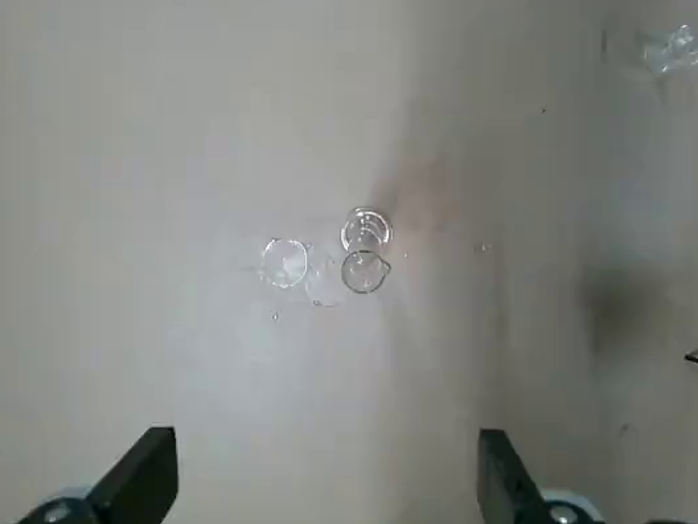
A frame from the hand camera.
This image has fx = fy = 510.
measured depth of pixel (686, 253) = 58 cm
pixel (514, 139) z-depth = 57 cm
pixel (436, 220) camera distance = 58 cm
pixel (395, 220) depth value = 58 cm
